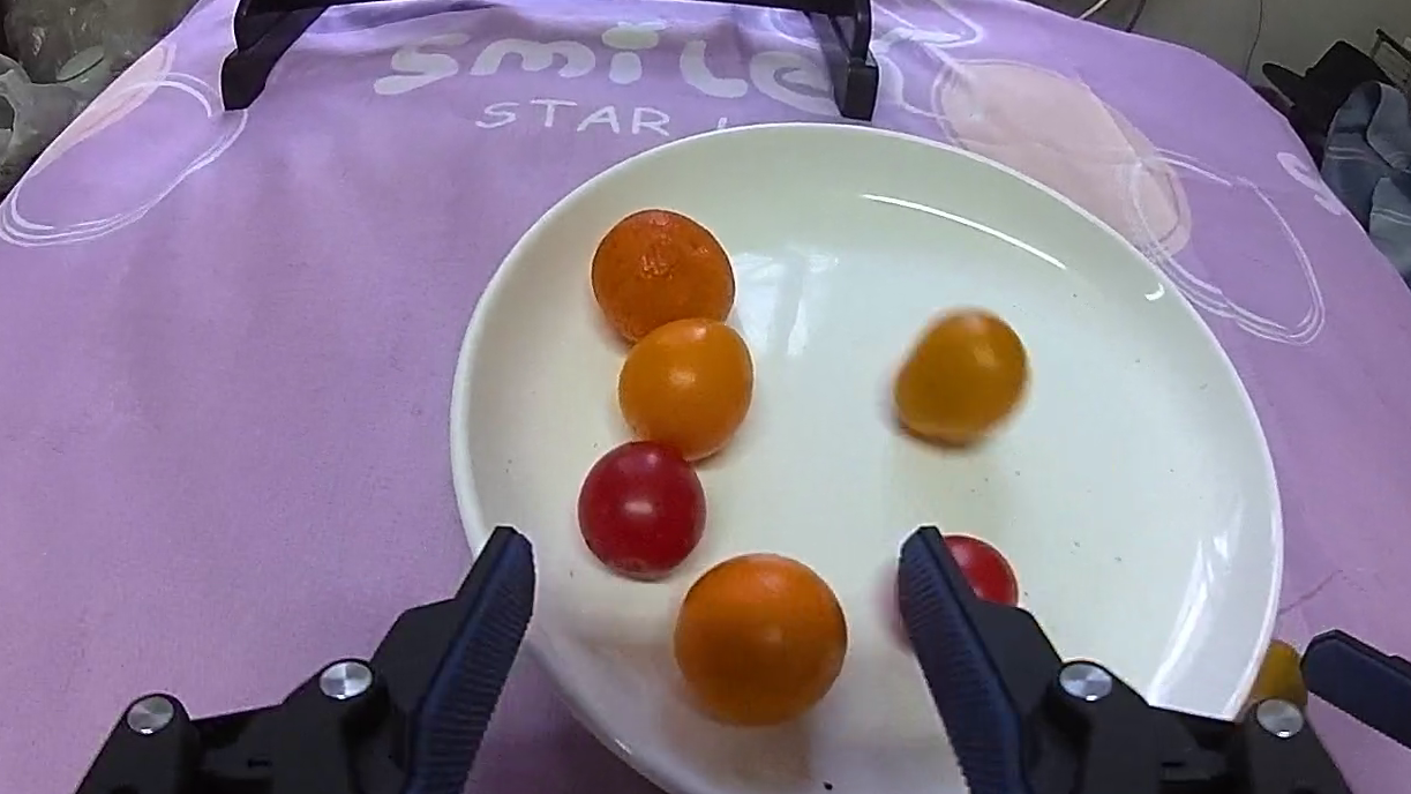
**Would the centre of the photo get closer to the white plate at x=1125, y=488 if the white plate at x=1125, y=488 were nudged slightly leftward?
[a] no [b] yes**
[b]

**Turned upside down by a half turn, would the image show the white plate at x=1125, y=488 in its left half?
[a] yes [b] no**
[a]

